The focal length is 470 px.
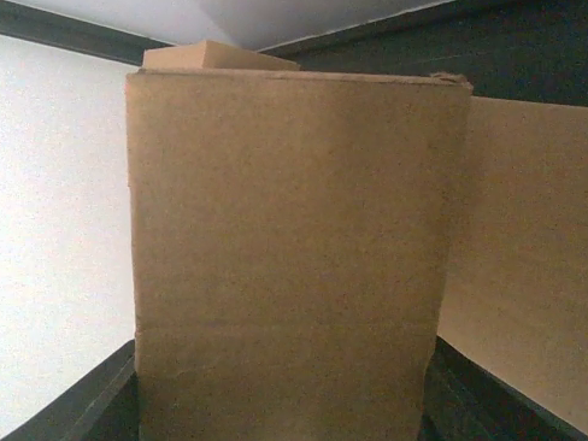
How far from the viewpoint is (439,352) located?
0.278 feet

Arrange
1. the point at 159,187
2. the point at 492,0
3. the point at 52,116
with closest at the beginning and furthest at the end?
1. the point at 159,187
2. the point at 492,0
3. the point at 52,116

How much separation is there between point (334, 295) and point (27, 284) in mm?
549

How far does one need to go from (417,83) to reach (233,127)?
28 millimetres

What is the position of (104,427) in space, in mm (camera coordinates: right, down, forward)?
(-28, 30, 69)

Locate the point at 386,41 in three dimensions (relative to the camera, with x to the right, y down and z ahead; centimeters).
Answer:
(6.6, -12.8, 33.5)

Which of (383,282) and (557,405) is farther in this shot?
(557,405)

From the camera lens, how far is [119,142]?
0.555m

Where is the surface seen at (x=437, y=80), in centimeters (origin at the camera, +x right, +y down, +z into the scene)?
(2.2, -2.1, 7.1)

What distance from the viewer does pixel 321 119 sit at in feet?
0.230

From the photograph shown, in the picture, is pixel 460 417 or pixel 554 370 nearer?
pixel 460 417

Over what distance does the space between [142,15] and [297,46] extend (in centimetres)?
15.0

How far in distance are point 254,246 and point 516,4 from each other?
24.9 cm

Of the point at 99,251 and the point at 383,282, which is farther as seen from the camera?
the point at 99,251

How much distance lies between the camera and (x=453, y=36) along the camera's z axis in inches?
11.21

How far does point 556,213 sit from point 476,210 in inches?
1.08

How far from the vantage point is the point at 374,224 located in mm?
76

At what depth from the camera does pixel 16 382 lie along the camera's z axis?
0.538 m

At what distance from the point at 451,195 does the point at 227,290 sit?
0.039 meters

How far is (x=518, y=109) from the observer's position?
0.159 meters

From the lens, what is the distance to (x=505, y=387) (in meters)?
0.071

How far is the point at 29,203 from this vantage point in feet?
1.681

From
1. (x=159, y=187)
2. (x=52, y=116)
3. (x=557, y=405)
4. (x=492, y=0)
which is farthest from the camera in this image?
(x=52, y=116)
